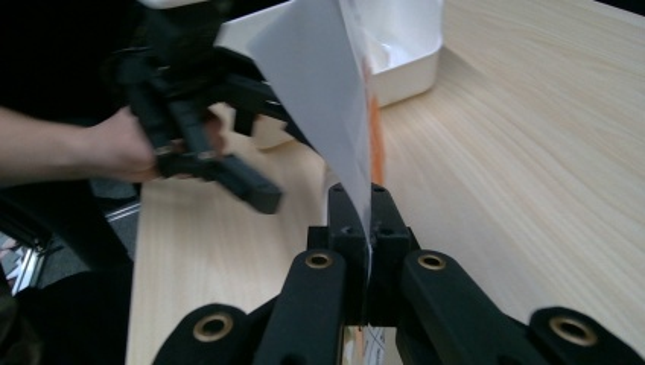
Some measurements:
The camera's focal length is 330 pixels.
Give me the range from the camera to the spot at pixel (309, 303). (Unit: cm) It's 6 centimetres away.
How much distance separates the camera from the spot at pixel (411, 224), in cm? The camera is 26 centimetres from the spot at pixel (411, 224).
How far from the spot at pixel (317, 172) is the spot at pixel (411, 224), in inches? Somewhere around 4 inches.
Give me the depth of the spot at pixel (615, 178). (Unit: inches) About 10 inches.
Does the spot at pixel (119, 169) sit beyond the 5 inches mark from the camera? Yes
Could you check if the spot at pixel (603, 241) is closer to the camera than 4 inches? No
